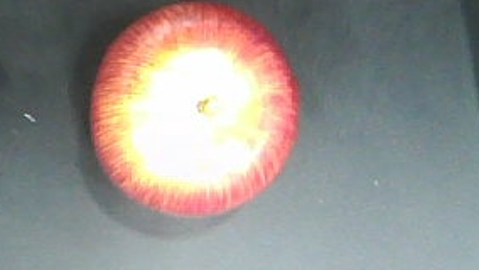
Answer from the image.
- width (the streaked apple @ (194, 95)): 7.5 cm
- the streaked apple @ (194, 95) range from camera: 29.3 cm
